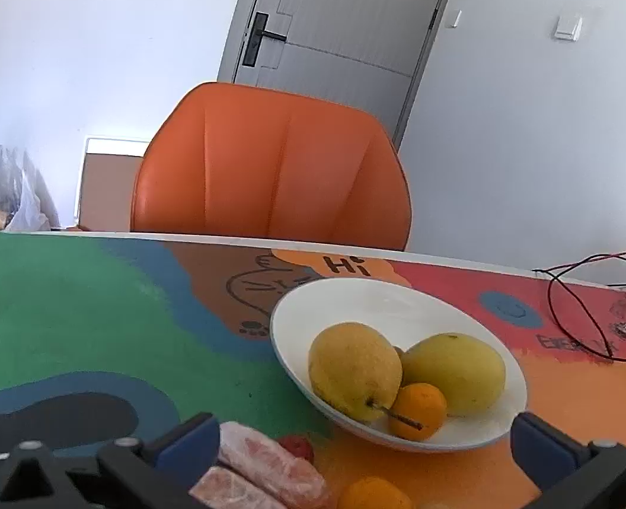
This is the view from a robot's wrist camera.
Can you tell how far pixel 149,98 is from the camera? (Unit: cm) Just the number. 166.4
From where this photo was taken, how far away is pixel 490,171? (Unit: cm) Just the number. 141.3
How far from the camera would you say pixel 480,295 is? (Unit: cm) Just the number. 54.5
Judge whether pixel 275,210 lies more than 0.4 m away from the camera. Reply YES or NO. YES
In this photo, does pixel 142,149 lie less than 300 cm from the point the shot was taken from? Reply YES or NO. YES
